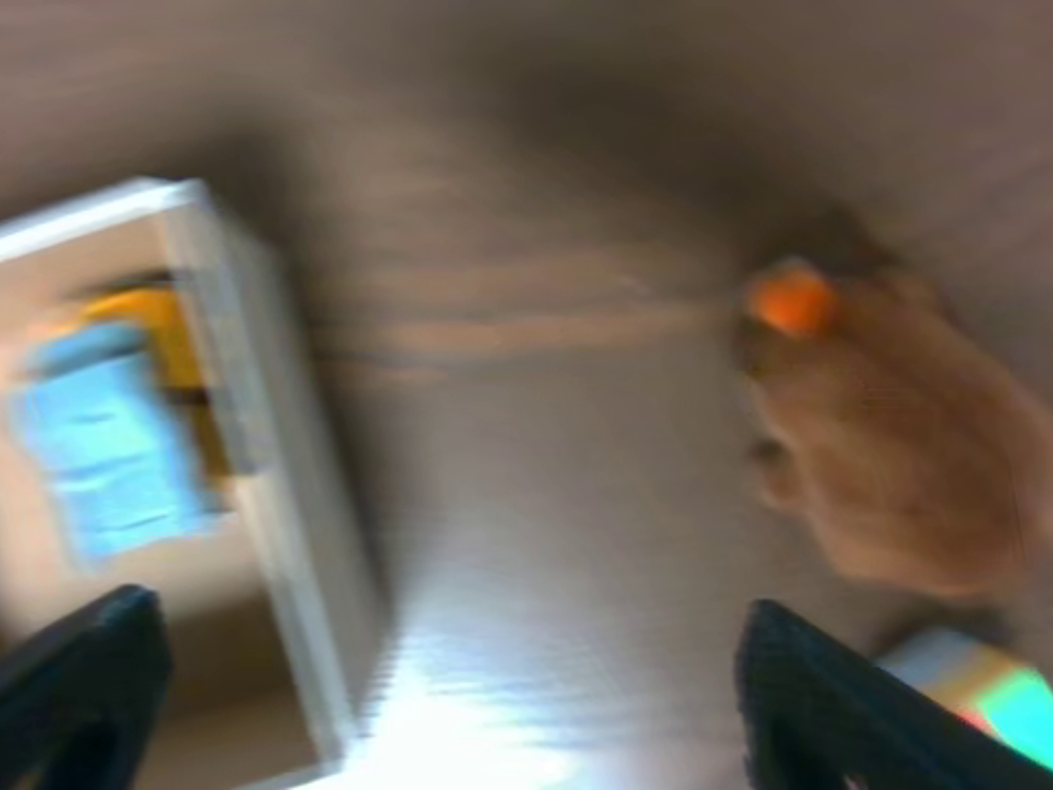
Taking max over x of the image's centre point and the brown plush toy, which would be picked, the object or the centre?
=> the object
Is it a mistake to try to cover the brown plush toy with a cloth cut exactly to the outline of the orange pompom?
=> yes
